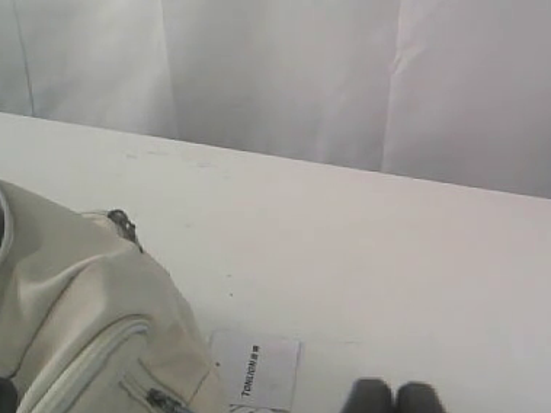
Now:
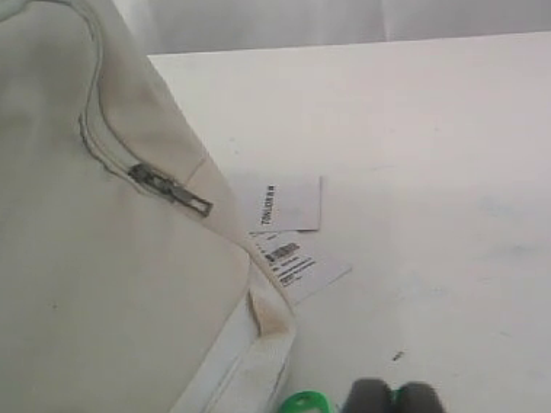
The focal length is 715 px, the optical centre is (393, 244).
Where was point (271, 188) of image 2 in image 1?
[255, 349]
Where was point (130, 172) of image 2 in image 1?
[148, 397]
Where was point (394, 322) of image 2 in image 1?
out of view
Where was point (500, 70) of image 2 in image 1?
[475, 239]
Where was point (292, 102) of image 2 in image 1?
[288, 237]
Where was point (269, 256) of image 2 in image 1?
out of view
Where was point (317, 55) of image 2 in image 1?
[317, 177]
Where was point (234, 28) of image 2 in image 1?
[246, 120]
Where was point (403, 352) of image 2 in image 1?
out of view
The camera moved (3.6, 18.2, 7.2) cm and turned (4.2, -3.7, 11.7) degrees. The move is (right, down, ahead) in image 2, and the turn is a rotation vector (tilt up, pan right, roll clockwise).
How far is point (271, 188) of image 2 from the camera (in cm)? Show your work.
In image 1: (255, 349)
Lens distortion: small
Without the rotation = (255, 349) rotated by (-4.2, 3.7, -11.7) degrees = (330, 423)
Shift in y = 423 - 188 = 235 px
Pixels from centre = 423 - 244 = 179 px
Depth = (focal length * move down - pixels from centre * move ahead) / shift = (715 * 18.2 - 179 * 7.2) / 235 = (13013 - 1288.8) / 235 = 11724.2 / 235 = 49.9 cm
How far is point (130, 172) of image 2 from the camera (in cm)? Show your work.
In image 1: (148, 397)
Lens distortion: small
Without the rotation = (148, 397) rotated by (-4.2, 3.7, -11.7) degrees = (235, 491)
Shift in y = 491 - 172 = 319 px
Pixels from centre = 491 - 244 = 247 px
Depth = (focal length * move down - pixels from centre * move ahead) / shift = (715 * 18.2 - 247 * 7.2) / 319 = (13013 - 1778.4) / 319 = 11234.6 / 319 = 35.2 cm
